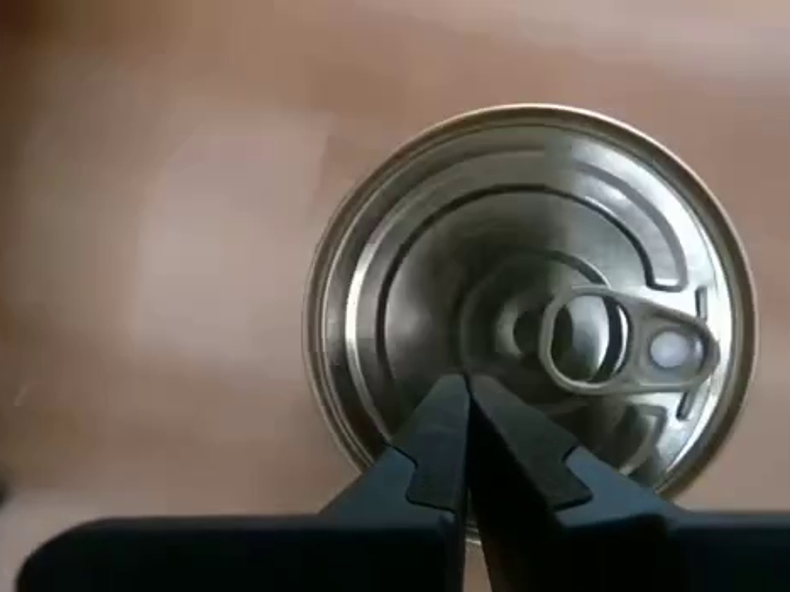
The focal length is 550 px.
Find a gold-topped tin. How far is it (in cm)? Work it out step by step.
Pixel: (532, 305)
Edge pixels: (310, 274), (753, 313)
Apparent span = √((753 - 310)² + (313 - 274)²) = 445 px
True span ≈ 11.4 cm
Distance from the camera = focal length · true span / apparent span = 550 · 11.4 / 445 = 14.1 cm
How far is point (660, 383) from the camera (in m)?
0.140
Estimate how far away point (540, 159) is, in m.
0.141
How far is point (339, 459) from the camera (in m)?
0.154
